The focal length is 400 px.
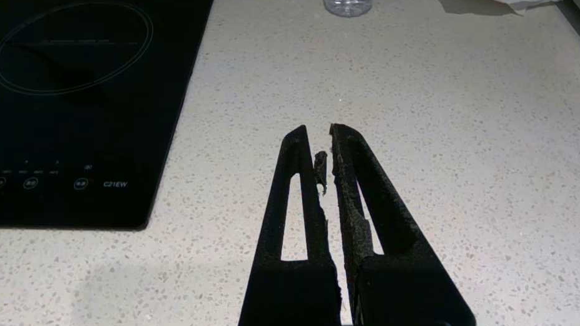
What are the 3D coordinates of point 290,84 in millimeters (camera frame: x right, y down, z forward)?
(-1, -84, 430)

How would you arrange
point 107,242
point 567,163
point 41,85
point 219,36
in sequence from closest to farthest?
1. point 107,242
2. point 567,163
3. point 41,85
4. point 219,36

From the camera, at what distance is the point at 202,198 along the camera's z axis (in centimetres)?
34.6

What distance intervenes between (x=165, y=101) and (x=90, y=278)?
0.187m

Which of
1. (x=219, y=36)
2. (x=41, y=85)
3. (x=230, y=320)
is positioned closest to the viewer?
(x=230, y=320)

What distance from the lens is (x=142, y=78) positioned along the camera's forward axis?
17.26 inches

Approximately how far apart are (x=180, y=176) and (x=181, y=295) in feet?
0.356

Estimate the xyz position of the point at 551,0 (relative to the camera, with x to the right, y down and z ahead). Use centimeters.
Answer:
(33.4, -20.8, 49.9)

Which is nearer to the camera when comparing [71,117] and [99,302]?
[99,302]

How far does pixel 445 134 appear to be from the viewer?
0.382 m

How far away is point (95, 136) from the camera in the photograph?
38.8 cm

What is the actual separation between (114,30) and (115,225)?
282 millimetres

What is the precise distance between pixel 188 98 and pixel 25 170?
16.2 cm

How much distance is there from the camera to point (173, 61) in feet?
1.496

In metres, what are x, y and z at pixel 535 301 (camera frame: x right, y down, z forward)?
(0.175, 0.099, 0.287)

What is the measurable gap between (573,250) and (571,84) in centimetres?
20.5

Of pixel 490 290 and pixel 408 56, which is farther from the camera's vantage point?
pixel 408 56

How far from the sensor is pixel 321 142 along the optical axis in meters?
0.374

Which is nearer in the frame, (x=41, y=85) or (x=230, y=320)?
(x=230, y=320)

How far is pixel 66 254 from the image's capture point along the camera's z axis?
1.050 ft

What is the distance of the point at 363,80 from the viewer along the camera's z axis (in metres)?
0.432

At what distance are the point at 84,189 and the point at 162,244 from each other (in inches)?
3.68

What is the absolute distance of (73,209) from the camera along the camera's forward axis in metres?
0.339
